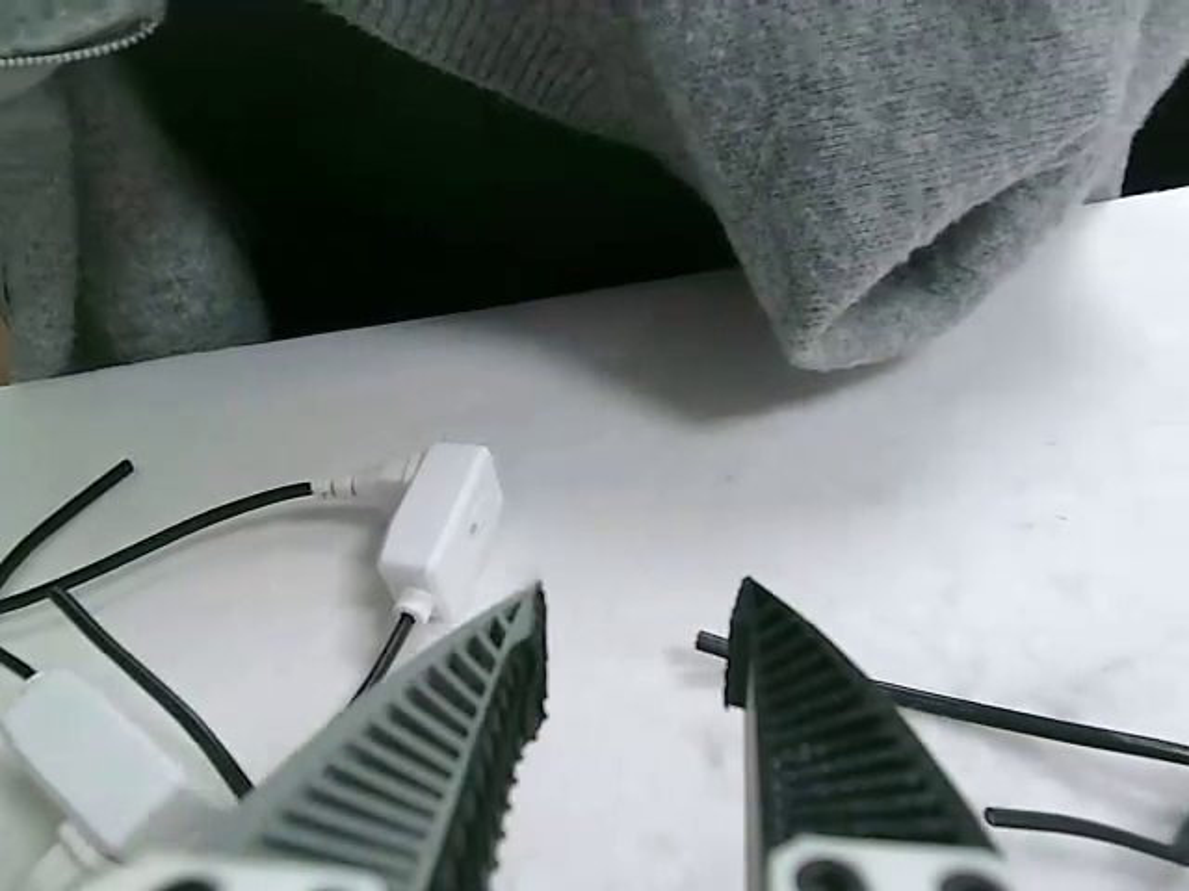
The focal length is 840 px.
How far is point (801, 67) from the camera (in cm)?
23.5
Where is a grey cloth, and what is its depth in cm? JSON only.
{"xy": [885, 153], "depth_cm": 23.5}
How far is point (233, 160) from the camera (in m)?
0.372
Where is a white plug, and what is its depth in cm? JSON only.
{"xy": [443, 524], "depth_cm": 22.9}
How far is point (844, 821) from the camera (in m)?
0.084
